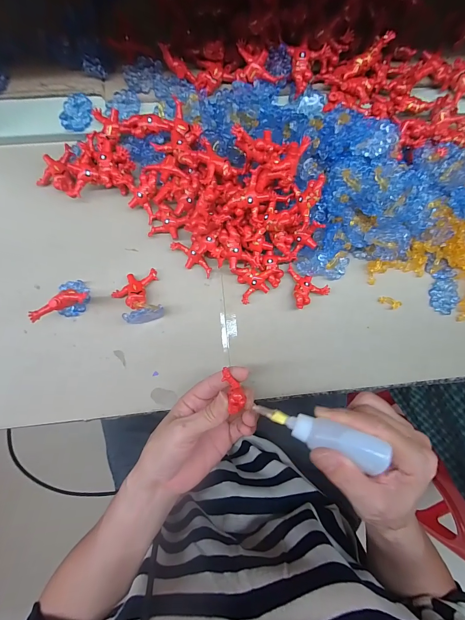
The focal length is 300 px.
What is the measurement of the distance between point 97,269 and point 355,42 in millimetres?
341

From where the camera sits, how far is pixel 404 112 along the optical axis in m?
0.33

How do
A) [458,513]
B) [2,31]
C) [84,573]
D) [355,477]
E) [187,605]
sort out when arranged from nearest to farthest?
[355,477]
[187,605]
[84,573]
[2,31]
[458,513]

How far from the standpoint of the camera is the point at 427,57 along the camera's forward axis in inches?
12.62

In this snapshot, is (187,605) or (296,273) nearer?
(187,605)

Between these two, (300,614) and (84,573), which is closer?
(300,614)

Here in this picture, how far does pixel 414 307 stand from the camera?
0.32 meters

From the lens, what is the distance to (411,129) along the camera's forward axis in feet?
1.04

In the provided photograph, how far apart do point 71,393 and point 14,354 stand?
7.2 cm

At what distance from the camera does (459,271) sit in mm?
320

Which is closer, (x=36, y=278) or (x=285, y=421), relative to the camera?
(x=285, y=421)

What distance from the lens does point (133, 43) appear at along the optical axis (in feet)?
1.07

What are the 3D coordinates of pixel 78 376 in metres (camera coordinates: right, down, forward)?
(-0.159, 0.071, 0.316)

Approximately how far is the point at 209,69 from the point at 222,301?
228 millimetres

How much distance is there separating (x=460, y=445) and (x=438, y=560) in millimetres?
256

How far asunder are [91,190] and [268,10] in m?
0.24

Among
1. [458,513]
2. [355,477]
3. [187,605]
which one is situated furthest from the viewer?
[458,513]

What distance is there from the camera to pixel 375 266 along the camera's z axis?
0.32 m

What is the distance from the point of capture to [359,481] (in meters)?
0.19

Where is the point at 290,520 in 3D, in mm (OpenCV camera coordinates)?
(64, 233, 313)

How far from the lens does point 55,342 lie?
0.32m

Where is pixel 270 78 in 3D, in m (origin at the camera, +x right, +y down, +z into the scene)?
(0.039, -0.225, 0.315)

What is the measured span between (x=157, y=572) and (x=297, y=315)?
26.6cm
